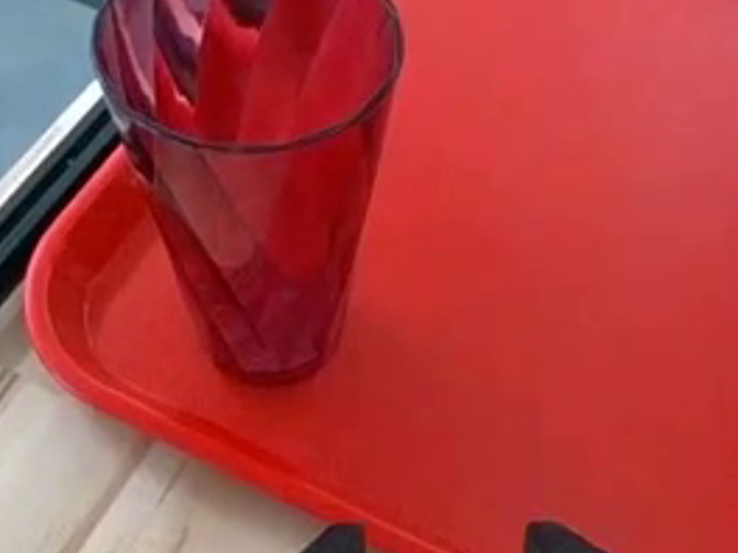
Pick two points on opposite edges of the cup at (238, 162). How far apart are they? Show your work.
Actual span: about 7.9 cm
Edge pixels: (150, 197), (390, 103)
Span in pixels = sqrt((390 - 150)^2 + (197 - 103)^2) = 258 px
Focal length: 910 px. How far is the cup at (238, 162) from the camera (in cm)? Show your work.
Depth = focal length * actual span / span in pixels = 910 * 7.9 / 258 = 27.9 cm
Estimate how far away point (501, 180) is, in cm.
45.2
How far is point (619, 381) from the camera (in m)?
0.402
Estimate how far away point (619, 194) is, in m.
0.453
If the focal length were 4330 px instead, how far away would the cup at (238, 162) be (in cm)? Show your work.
Depth = focal length * actual span / span in pixels = 4330 * 7.9 / 258 = 132.6 cm
